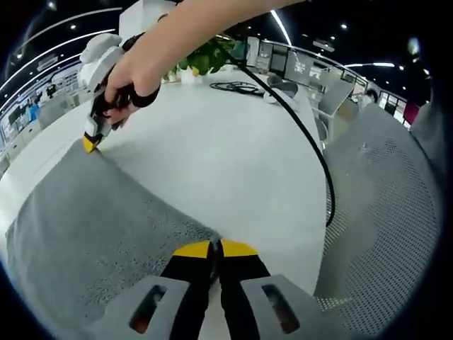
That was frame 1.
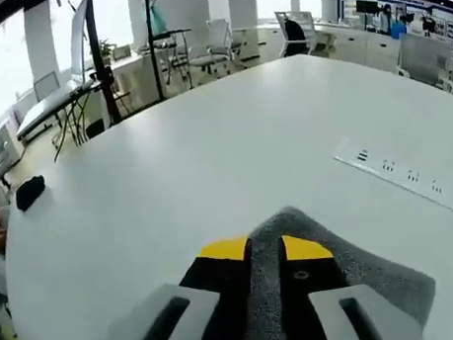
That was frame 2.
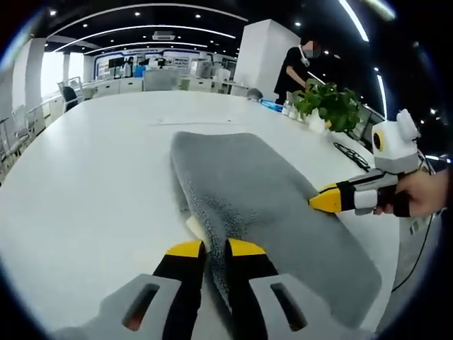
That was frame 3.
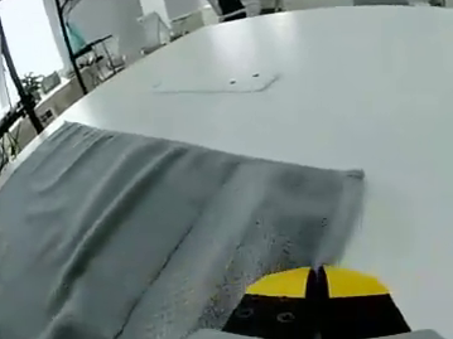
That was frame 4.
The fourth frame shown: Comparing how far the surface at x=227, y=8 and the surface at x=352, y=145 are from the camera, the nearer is the surface at x=352, y=145.
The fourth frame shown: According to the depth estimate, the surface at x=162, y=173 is 0.240 meters from the camera.
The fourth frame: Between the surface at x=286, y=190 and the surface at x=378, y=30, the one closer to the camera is the surface at x=286, y=190.
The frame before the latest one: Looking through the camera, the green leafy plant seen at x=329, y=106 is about 0.499 meters away.
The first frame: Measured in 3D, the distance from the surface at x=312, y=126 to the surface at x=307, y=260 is 0.386 meters.
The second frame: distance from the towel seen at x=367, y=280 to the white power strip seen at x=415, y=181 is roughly 0.162 meters
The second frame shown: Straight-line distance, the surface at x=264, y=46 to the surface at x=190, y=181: 4.036 meters.
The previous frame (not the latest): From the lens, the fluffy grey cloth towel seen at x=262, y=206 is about 0.153 meters away.
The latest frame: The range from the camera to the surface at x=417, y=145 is 0.154 meters.
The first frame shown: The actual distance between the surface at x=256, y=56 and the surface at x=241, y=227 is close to 7.084 meters.
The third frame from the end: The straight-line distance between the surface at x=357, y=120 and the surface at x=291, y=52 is 2.015 meters.
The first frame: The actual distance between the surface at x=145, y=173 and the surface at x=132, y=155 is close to 0.056 meters.
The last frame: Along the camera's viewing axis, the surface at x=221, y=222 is 0.172 meters out.
